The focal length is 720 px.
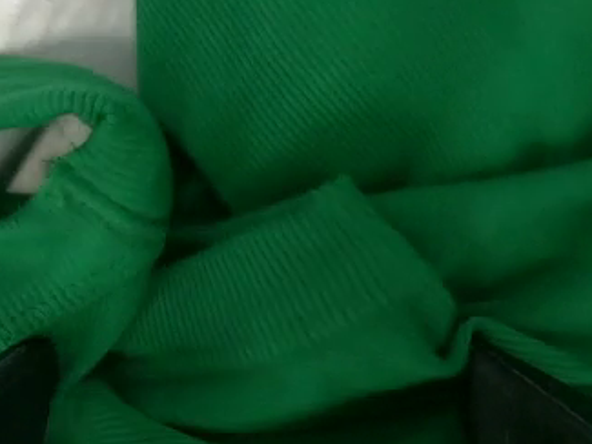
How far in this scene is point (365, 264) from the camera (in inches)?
5.05

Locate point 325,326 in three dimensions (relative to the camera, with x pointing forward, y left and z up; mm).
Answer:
(127, -5, -19)

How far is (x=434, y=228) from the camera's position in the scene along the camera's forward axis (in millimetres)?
138

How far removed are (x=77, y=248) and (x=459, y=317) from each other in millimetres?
73

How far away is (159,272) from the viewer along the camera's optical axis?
0.134 m

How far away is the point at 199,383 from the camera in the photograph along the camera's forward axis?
0.439 feet

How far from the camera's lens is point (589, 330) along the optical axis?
0.139 metres

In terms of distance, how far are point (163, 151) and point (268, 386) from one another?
48 mm

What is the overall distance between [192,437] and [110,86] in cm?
6.7

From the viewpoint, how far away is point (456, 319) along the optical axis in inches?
5.41

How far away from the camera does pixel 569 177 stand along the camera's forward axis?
5.39 inches

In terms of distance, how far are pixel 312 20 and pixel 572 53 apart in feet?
0.164

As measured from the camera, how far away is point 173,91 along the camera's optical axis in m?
0.135

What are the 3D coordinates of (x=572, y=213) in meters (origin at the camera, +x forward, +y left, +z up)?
(0.139, -0.053, 0.001)

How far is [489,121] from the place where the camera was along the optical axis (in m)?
0.137

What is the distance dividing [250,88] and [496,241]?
5.5 centimetres

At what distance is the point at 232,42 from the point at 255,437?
74 mm

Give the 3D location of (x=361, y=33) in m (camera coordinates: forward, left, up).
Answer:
(0.129, -0.011, 0.033)
